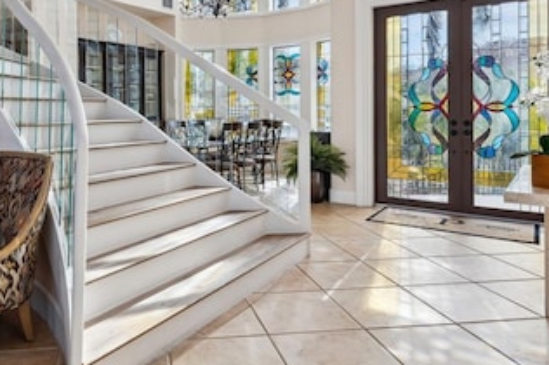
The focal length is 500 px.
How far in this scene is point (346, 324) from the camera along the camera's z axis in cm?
313

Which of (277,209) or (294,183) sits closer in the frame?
(277,209)

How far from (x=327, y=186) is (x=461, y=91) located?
1.86 m

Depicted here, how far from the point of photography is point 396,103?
6.10 metres

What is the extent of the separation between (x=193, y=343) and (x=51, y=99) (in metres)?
1.55

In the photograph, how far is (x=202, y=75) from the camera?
953 cm

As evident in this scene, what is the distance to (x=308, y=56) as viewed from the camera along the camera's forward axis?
9622mm

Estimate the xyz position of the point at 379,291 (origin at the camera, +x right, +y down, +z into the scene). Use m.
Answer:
(0.65, 0.69, 3.68)

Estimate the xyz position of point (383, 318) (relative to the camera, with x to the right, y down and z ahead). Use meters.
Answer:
(0.59, 0.76, 3.24)

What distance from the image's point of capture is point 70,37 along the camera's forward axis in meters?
6.04

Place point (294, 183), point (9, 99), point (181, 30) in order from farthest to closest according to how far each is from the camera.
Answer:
point (181, 30) → point (294, 183) → point (9, 99)

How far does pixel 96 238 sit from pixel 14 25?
2638 mm

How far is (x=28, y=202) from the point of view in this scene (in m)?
2.45

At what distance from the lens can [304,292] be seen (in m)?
3.56

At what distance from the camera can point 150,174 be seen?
3709mm

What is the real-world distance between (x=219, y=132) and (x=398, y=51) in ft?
8.67

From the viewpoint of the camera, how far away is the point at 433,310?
3416 millimetres

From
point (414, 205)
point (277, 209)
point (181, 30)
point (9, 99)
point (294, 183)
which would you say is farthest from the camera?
point (181, 30)

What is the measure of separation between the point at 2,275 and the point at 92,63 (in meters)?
5.85

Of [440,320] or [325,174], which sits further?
[325,174]

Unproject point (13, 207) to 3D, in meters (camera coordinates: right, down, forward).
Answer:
(-1.40, 0.14, 2.52)

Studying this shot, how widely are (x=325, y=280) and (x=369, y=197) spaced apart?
2.69 metres

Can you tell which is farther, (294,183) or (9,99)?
(294,183)
